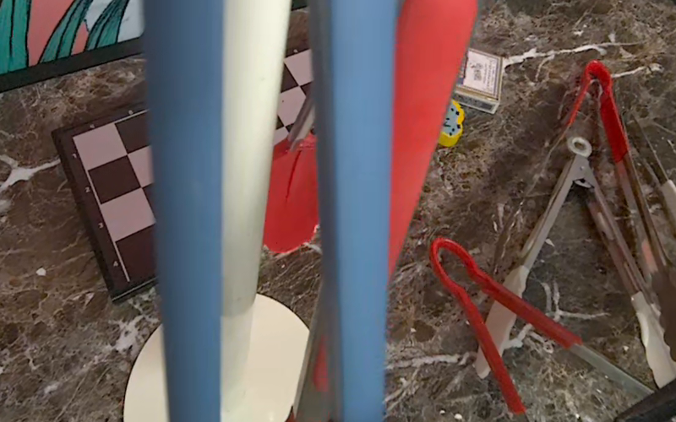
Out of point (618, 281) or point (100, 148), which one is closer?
point (100, 148)

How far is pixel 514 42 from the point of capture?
617 millimetres

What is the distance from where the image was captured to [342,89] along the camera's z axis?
0.059 m

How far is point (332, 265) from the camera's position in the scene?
2.89 inches

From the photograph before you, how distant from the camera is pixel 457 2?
91mm

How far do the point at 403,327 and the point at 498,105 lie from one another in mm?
248

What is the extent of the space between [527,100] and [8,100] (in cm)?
49.7

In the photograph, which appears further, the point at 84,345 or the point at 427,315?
the point at 427,315

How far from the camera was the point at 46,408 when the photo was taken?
40.5 centimetres

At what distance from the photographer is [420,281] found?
0.480 m

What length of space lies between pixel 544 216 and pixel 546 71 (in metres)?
0.186

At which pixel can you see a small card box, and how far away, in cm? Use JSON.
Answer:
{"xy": [481, 78], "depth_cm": 56.3}

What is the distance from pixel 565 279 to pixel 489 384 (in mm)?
115

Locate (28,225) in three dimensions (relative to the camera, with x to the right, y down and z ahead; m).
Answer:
(-0.242, 0.008, 0.455)

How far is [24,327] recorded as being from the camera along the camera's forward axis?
16.69 inches

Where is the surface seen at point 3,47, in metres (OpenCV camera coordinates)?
(-0.307, -0.143, 0.515)

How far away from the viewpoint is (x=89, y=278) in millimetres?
445
